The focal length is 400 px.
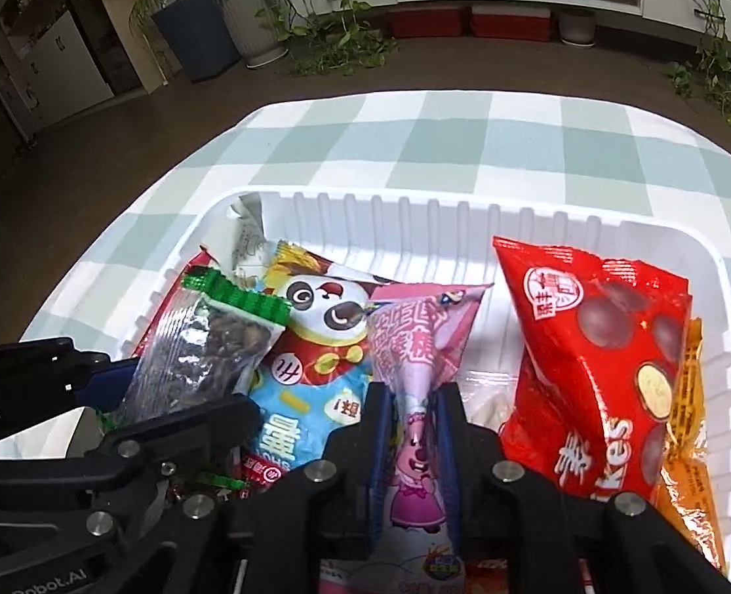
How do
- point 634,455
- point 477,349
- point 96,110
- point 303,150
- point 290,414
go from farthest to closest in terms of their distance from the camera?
point 96,110 > point 303,150 > point 477,349 > point 290,414 > point 634,455

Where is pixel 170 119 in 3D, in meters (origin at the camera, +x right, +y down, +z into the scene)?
(-1.044, -0.907, 1.777)

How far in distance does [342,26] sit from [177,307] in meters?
1.827

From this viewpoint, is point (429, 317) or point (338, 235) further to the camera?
point (338, 235)

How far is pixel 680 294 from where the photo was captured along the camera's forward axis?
107 mm

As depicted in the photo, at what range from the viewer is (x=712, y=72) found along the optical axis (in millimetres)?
865

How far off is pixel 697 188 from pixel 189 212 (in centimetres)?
35.2

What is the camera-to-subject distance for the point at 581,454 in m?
0.087

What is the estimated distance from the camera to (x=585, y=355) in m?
0.093

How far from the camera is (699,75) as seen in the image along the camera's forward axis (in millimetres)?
926

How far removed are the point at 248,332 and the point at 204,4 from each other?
2242 millimetres

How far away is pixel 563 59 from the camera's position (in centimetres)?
119.8

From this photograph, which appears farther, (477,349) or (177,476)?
(477,349)

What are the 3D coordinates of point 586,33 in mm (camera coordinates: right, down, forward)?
(866, -1087, 1198)

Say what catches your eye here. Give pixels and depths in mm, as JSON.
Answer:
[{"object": "red chocolate bag", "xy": [594, 351], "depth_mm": 93}, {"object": "panda pack", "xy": [319, 351], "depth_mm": 148}]

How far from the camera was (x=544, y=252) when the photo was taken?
0.397ft

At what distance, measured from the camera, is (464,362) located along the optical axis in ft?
0.535

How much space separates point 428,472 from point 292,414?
0.057 metres
